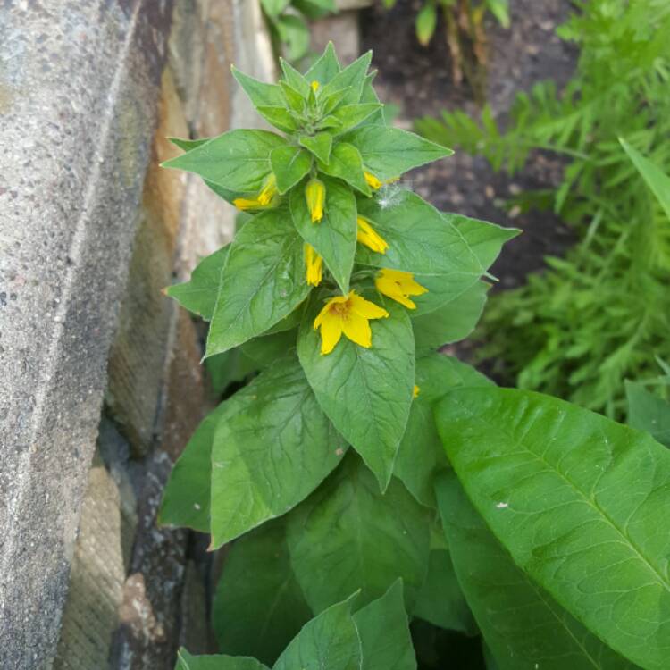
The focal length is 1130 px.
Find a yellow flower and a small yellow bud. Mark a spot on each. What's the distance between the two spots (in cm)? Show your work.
Yellow flower: at (347, 321), depth ≈ 41.1 cm
Small yellow bud: at (315, 198), depth ≈ 38.3 cm
Offset across the image ≈ 4.3 cm
Depth offset = 41.1 − 38.3 = 2.8 cm
Distance = √(offset across the image² + depth offset²) = √(4.3² + 2.8²) = 5.1 cm
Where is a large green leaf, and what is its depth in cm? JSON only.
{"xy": [270, 452], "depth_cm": 43.6}
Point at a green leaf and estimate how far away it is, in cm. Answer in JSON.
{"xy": [365, 385], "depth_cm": 40.2}
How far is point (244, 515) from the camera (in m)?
0.429
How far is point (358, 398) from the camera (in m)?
0.401
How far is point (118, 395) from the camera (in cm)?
46.7
